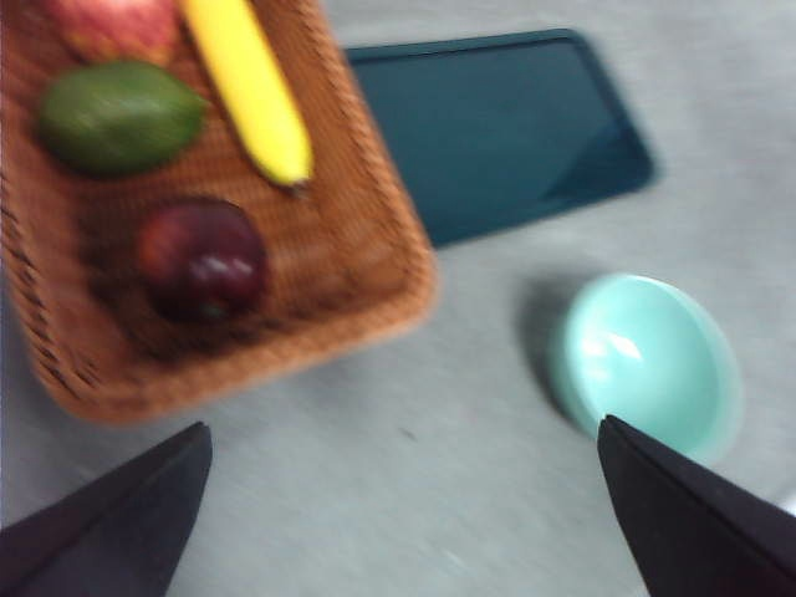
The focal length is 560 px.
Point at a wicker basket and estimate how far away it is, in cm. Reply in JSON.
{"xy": [374, 305], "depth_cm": 31.0}
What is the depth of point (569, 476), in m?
0.37
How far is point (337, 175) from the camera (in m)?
0.35
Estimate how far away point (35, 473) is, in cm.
27.8
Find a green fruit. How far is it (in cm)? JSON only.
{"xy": [118, 115], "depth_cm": 28.8}
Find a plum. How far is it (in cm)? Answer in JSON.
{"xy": [202, 260], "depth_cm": 27.3}
